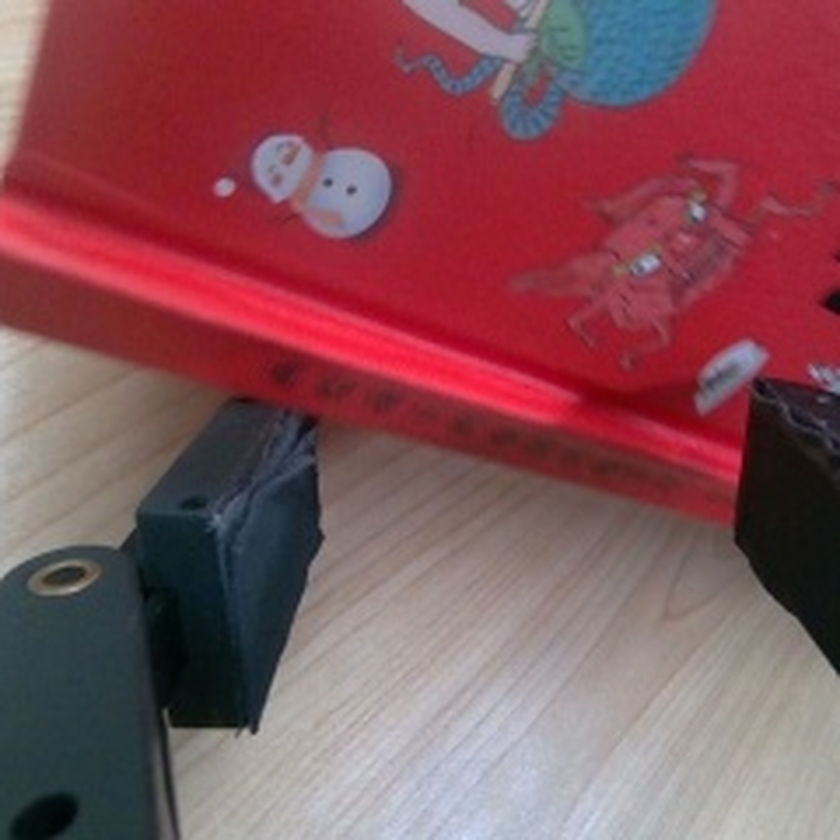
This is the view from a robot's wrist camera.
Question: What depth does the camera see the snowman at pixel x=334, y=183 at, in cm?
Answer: 10.1 centimetres

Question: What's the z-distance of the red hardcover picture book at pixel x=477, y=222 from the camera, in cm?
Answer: 10.6 centimetres

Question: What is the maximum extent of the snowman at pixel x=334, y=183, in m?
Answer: 0.018 metres

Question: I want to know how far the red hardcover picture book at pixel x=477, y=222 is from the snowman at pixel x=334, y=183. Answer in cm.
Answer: 2.0 centimetres

